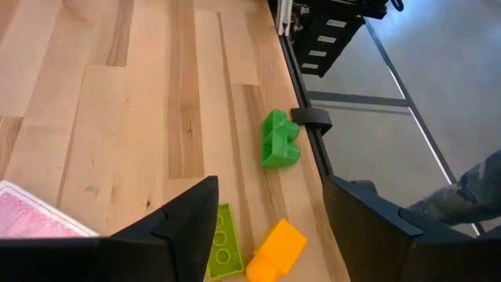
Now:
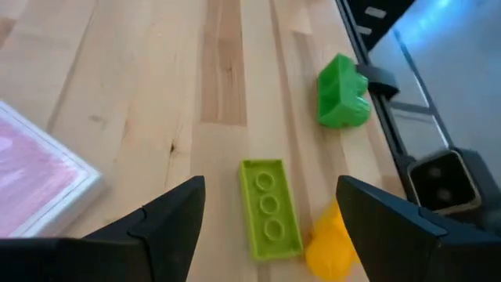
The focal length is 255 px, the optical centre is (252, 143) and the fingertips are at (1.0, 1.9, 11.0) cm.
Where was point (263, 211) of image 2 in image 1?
[214, 244]
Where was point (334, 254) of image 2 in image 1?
[264, 272]
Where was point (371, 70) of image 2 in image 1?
[307, 113]
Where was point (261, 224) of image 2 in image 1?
[213, 253]
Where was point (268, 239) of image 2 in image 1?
[218, 263]
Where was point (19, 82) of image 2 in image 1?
[32, 170]
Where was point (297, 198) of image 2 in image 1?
[243, 229]
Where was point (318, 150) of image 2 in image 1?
[260, 187]
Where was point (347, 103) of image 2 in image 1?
[277, 152]
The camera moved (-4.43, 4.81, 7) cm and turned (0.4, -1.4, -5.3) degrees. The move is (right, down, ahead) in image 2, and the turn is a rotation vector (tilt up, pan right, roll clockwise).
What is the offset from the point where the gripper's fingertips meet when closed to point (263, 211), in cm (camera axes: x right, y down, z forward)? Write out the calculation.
In image 1: (214, 244)
Lens distortion: small
With the camera's turn undone = (214, 244) rotated by (-0.4, 1.4, 5.3) degrees = (211, 242)
Disparity in x = 211 - 263 = -52 px
Pixels from centre = 211 - 252 = -41 px
Depth = (focal length * move right - pixels from centre * move ahead) / disparity = (255 * (-4.43) - (-41) * 7) / (-52) = (-1129.65 - (-287)) / (-52) = -842.65 / (-52) = 16.2 cm
Right of the camera = (x - centre x) * depth / focal length = (263 - 252) * 16.2 / 255 = 0.7 cm
Down from the camera = (y - centre y) * depth / focal length = (211 - 143) * 16.2 / 255 = 4.3 cm
From the fingertips = (right, down, depth) - fingertips = (0.7, 4.3, 16.2) - (1.0, 1.9, 11.0) = (-0.3, 2.4, 5.2) cm
Would closing now pinch that exact spot? no
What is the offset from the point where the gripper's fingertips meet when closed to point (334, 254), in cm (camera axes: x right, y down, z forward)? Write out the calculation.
In image 1: (264, 272)
Lens distortion: small
With the camera's turn undone = (264, 272) rotated by (-0.4, 1.4, 5.3) degrees = (258, 275)
Disparity in x = 258 - 334 = -76 px
Pixels from centre = 258 - 252 = 6 px
Depth = (focal length * move right - pixels from centre * move ahead) / disparity = (255 * (-4.43) - 6 * 7) / (-76) = (-1129.65 - 42) / (-76) = -1171.65 / (-76) = 15.4 cm
Right of the camera = (x - centre x) * depth / focal length = (334 - 252) * 15.4 / 255 = 5.0 cm
Down from the camera = (y - centre y) * depth / focal length = (254 - 143) * 15.4 / 255 = 6.7 cm
From the fingertips = (right, down, depth) - fingertips = (5.0, 6.7, 15.4) - (1.0, 1.9, 11.0) = (4.0, 4.8, 4.4) cm
Would closing now pinch that exact spot? no
